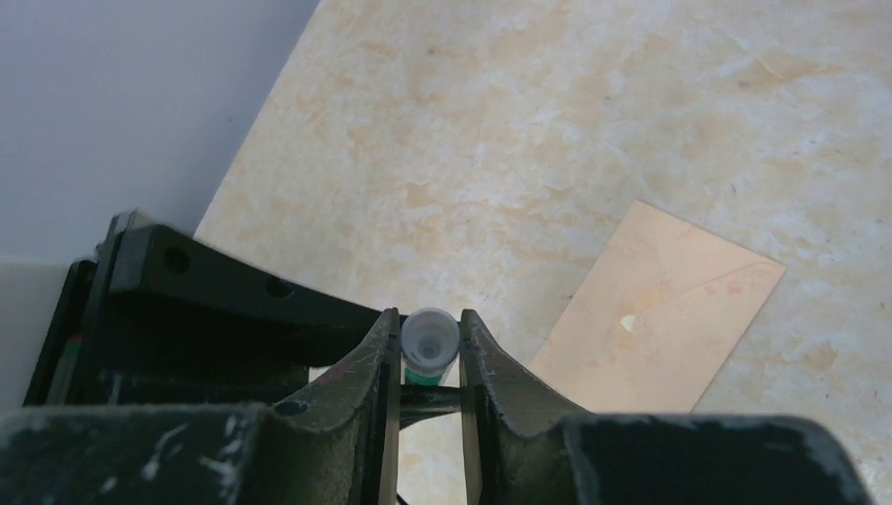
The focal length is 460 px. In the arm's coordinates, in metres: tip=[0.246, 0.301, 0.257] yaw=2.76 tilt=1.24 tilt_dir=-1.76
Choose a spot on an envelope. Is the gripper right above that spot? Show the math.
Envelope: at (676, 288)
Going straight down, the gripper lands at: (590, 368)
Gap right in the image ≈ 0.069 m
Gap up in the image ≈ 0.054 m
Image right, in the arm's axes = (cos(yaw), sin(yaw)) = (cos(2.76), sin(2.76)) = (-0.928, 0.372)
Image up, in the arm's axes = (-sin(yaw), cos(yaw)) = (-0.372, -0.928)
Move = gap right · image right + gap up · image up = 0.069 · (-0.928, 0.372) + 0.054 · (-0.372, -0.928) = (-0.084, -0.024) m
Target = tip + move = (0.246, 0.301) + (-0.084, -0.024) = (0.162, 0.277) m
Distance to move = √((-0.084)² + (-0.024)²) = 0.087 m
Lined up (within 0.02 m)? 0.087 ≥ 0.02, so no
